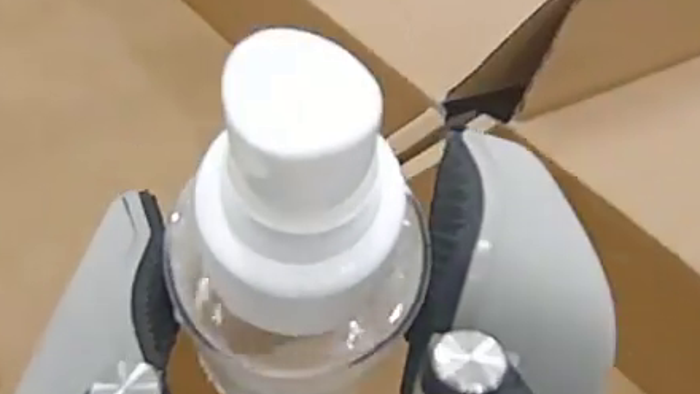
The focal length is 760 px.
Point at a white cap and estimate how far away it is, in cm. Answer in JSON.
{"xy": [303, 183], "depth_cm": 8.4}
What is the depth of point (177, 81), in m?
0.391
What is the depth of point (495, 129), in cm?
27.9
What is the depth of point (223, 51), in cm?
40.1
